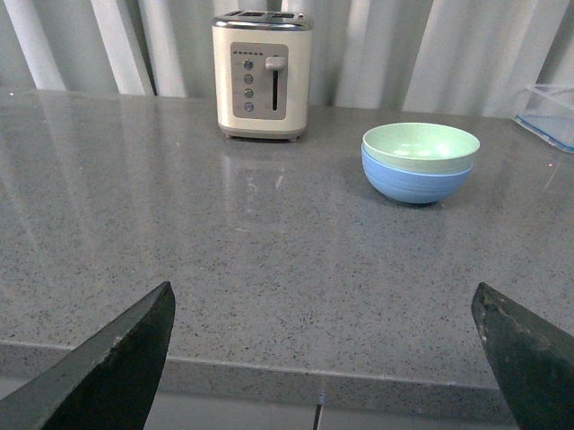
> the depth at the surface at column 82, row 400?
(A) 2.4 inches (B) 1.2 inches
A
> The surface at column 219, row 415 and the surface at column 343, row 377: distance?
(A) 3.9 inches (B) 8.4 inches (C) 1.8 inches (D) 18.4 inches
A
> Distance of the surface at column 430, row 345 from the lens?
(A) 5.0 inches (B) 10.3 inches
B
